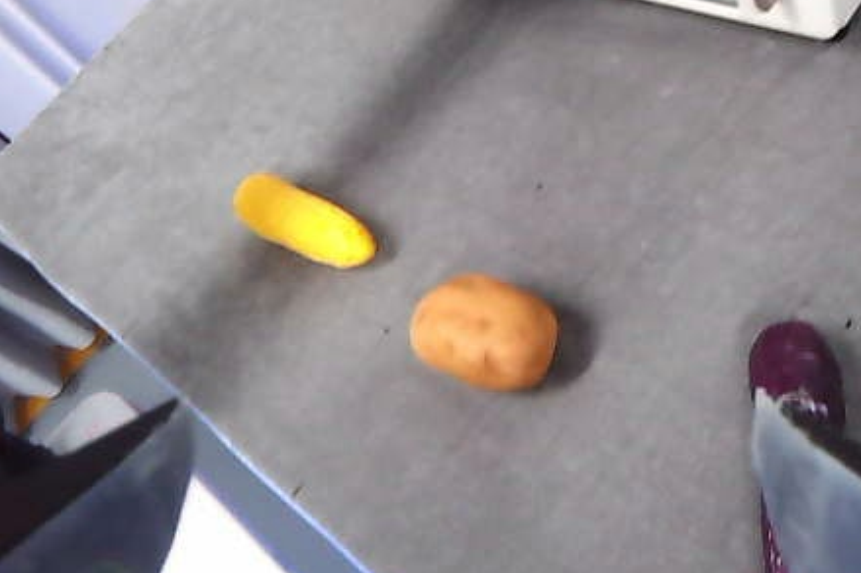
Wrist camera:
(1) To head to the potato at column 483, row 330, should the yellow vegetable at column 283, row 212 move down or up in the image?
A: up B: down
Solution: B
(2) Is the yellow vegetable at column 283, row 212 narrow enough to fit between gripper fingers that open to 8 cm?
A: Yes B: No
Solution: A
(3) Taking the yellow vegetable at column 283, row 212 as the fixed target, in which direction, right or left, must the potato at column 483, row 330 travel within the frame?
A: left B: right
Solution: A
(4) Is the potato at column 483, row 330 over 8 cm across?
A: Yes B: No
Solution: B
